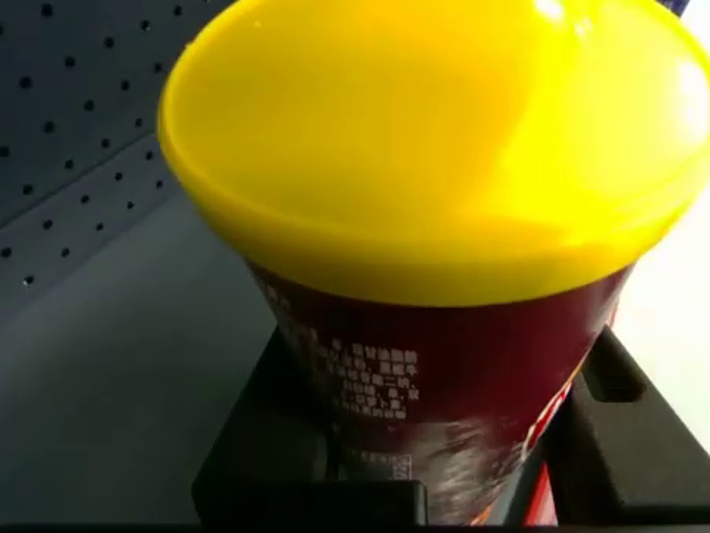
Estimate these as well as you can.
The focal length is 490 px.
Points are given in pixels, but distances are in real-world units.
The segment joining point (201, 388) and point (59, 188) has a length of 14.2 cm.
Point (74, 295) is at a depth of 31.0 cm.
Point (22, 437) appears at a camera distance of 25.5 cm.
